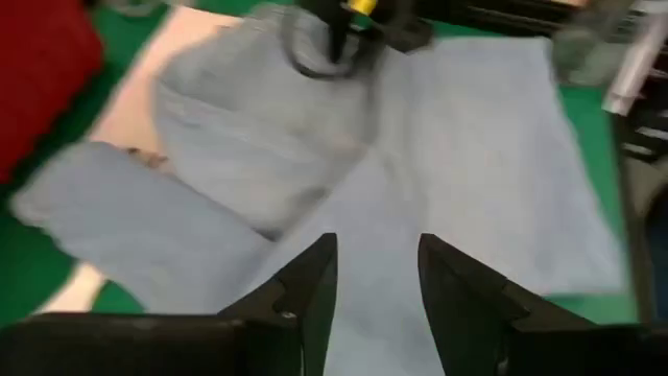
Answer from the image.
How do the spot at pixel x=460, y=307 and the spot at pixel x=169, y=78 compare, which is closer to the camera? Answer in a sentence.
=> That's the spot at pixel x=460, y=307.
